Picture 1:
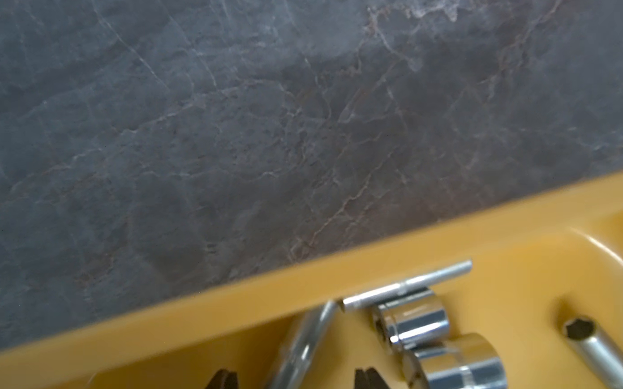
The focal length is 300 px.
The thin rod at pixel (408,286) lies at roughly 10.0 cm from the camera.
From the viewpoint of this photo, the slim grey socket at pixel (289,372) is 9.1 cm away.
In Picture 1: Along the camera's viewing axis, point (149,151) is 10.3 cm out.
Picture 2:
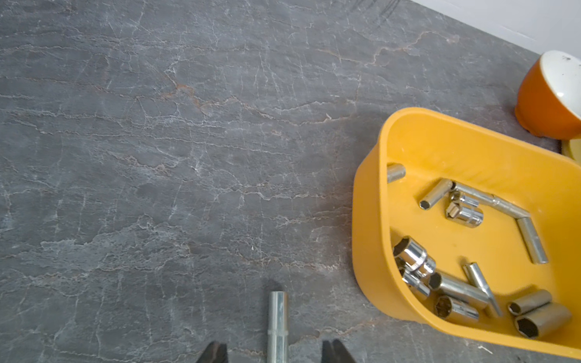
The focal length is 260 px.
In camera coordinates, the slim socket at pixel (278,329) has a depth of 17.5 cm.
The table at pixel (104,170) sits 19.6 cm from the camera.
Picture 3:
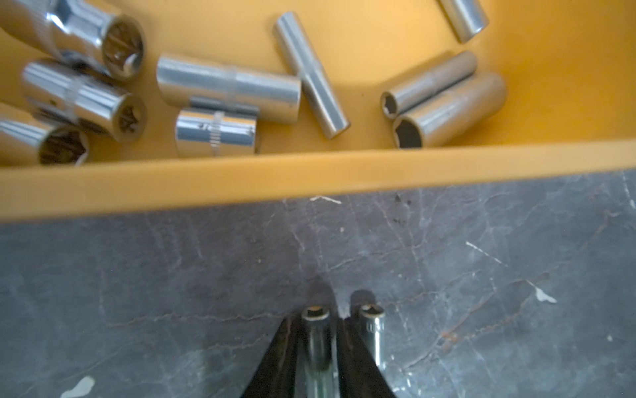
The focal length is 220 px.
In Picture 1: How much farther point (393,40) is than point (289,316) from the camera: 2.0 cm.
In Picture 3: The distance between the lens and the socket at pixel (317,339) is 9.1 cm.
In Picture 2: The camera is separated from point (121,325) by 15.8 cm.
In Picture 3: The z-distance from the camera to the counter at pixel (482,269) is 11.7 cm.
